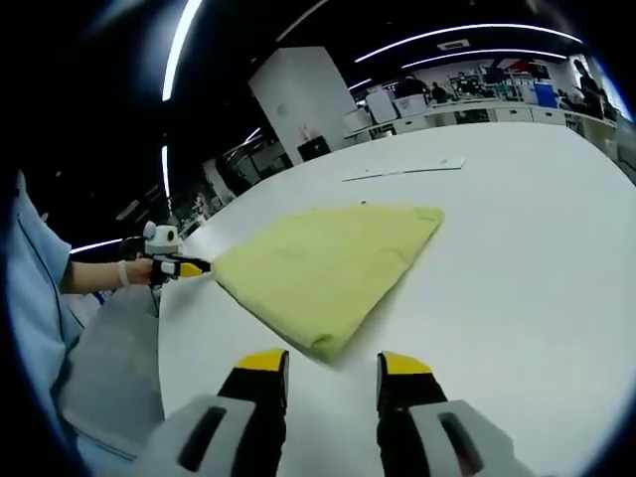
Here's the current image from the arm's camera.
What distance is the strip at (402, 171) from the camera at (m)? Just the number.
0.388
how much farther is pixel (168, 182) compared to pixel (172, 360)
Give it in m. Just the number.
3.913
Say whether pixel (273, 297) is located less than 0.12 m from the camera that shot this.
nope
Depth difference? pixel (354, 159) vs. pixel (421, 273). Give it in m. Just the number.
0.506
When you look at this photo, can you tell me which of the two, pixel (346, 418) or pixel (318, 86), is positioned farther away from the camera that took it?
pixel (318, 86)
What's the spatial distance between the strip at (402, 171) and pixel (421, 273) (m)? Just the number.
0.296
